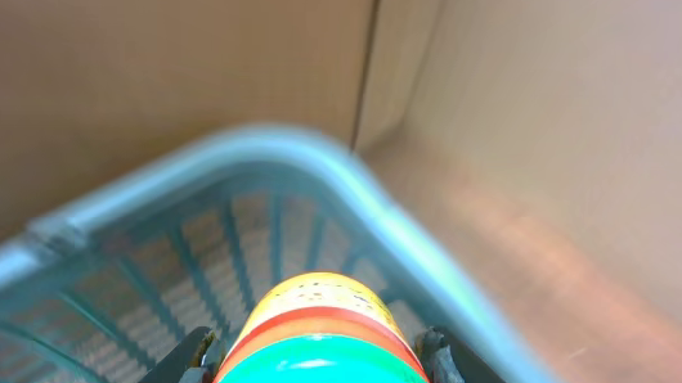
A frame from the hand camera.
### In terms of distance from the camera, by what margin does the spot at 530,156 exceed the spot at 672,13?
18.3 centimeters

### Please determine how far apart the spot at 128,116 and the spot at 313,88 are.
18.6 centimeters

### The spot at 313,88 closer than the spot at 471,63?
yes

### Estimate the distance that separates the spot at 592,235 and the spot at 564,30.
26.0 centimeters

